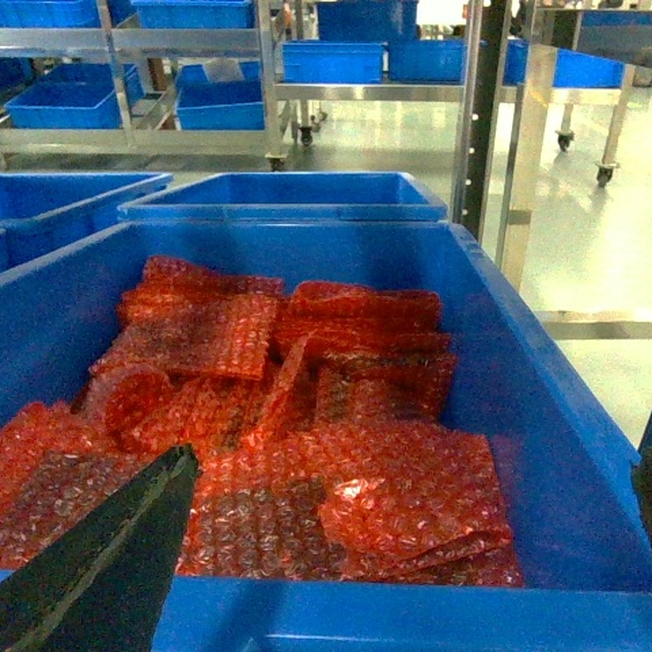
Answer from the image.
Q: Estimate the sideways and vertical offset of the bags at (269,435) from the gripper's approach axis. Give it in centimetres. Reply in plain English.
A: To line the gripper up with the bags at (269,435) in its own frame, it should move 6.7 cm left and 14.5 cm down.
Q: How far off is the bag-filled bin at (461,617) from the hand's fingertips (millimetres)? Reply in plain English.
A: Right now, the bag-filled bin at (461,617) is 49 mm from the gripper tips.
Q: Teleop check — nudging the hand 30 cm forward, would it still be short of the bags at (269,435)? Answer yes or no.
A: No.
